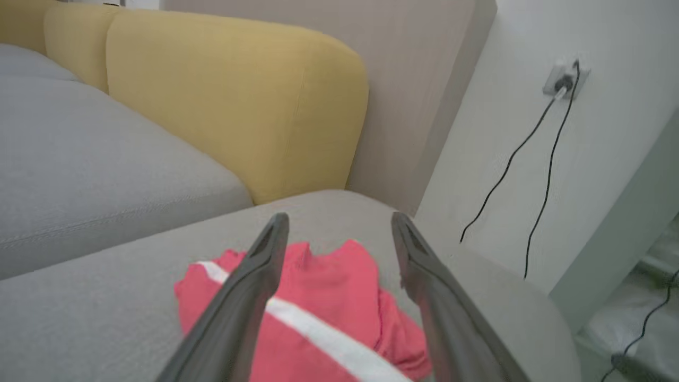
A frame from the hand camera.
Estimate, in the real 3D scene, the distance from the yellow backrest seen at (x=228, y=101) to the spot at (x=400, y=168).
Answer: around 0.474 m
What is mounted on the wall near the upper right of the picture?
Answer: A power outlet
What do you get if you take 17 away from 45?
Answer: 28
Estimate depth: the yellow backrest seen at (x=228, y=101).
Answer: around 0.604 m
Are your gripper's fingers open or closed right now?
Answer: My gripper's fingers are open, with a gap between them.
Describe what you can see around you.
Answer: I'm looking at a grey sofa with yellow backrests, and a reddish-pink cloth with a white stripe lies on the seat in front of me. Behind it are a beige panel and a pale wall, with dark cables hanging down on the right.
